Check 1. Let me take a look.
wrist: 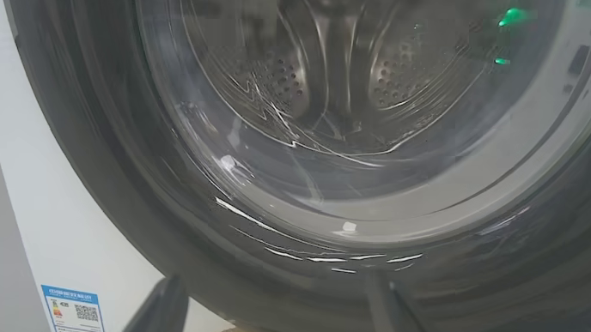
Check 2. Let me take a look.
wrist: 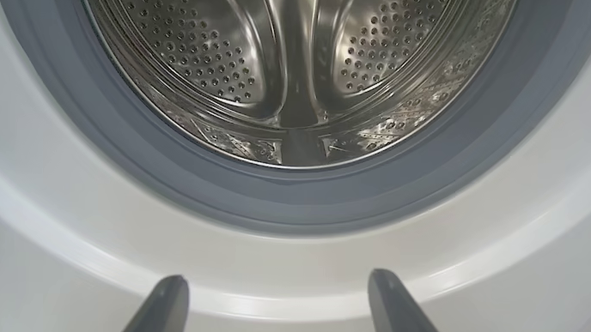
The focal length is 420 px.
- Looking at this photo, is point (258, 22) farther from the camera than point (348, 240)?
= yes
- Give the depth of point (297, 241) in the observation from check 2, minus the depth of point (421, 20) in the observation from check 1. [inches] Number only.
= -1.9
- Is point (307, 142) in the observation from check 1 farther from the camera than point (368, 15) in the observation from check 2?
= no
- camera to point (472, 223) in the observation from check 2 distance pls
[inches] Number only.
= 12.8
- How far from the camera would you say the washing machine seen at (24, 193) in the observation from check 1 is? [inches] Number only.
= 16.3
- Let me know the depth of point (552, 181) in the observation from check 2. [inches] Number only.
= 12.2
